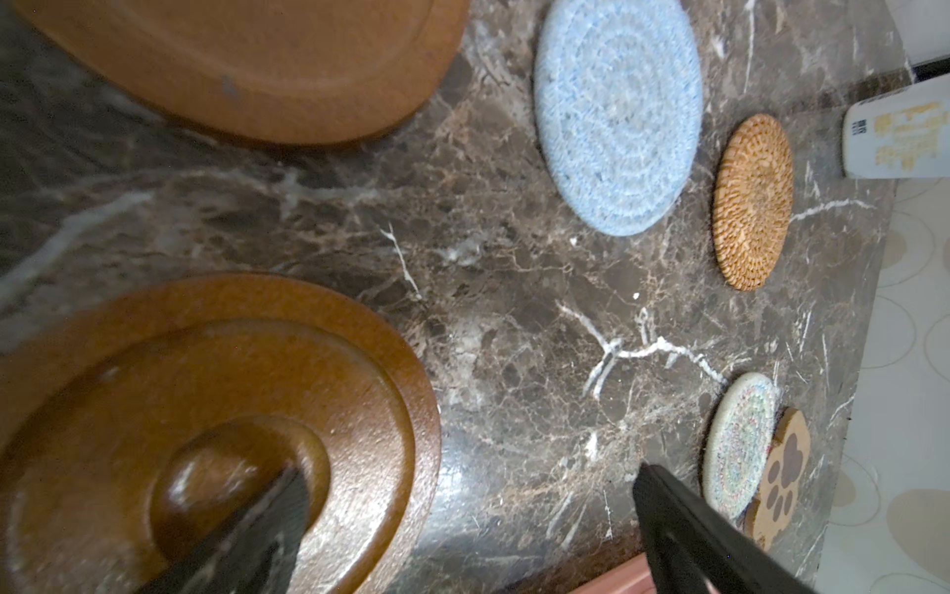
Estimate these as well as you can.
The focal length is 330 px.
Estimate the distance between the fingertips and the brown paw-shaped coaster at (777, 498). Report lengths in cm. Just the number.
38.7
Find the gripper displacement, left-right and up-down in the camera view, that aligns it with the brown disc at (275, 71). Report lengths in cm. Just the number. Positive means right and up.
[-4.6, 9.7]
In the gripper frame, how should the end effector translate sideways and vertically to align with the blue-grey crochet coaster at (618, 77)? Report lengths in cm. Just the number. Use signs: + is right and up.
[6.2, 10.2]
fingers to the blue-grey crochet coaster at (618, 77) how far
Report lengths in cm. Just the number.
15.6
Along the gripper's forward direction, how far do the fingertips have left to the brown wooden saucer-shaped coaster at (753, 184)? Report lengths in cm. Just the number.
16.0
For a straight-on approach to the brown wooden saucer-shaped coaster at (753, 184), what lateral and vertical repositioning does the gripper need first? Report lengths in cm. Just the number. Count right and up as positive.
[18.3, 5.2]
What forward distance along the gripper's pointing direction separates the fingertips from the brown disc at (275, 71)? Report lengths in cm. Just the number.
3.0
